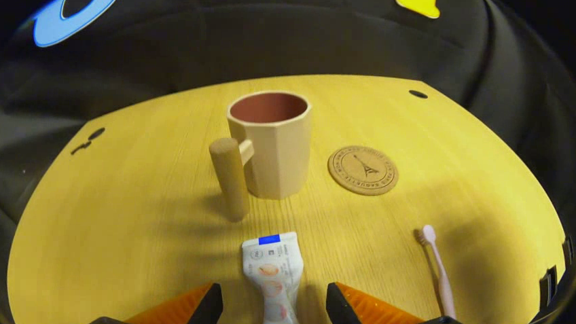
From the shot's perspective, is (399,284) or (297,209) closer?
(399,284)

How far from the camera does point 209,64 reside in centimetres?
46.7

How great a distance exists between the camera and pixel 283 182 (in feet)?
0.737

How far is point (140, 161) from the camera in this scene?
0.296 meters

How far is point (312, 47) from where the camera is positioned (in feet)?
1.566

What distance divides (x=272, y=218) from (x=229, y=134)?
185 mm

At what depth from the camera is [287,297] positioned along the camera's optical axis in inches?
5.02

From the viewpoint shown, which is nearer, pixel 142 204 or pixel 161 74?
pixel 142 204

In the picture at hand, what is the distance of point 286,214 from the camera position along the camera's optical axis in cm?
22.0

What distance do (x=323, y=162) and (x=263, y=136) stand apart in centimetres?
12.1

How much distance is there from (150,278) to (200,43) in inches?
20.43

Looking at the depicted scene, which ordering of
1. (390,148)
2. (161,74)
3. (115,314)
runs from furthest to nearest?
(161,74)
(390,148)
(115,314)

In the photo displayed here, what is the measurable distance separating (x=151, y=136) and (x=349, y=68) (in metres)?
0.529

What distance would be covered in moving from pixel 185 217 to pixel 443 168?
369 mm

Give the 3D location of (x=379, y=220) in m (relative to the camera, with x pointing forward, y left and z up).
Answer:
(0.211, -0.099, -0.068)

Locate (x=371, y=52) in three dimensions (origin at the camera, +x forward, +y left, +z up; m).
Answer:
(0.499, -0.232, 0.351)

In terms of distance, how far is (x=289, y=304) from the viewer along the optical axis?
4.80 inches

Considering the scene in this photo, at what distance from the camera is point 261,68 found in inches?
20.20

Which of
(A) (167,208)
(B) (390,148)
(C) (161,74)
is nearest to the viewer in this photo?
(A) (167,208)

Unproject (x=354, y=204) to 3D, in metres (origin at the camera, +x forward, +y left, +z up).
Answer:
(0.229, -0.074, -0.051)

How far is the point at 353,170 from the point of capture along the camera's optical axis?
26.7cm

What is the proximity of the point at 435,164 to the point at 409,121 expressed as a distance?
0.436 feet
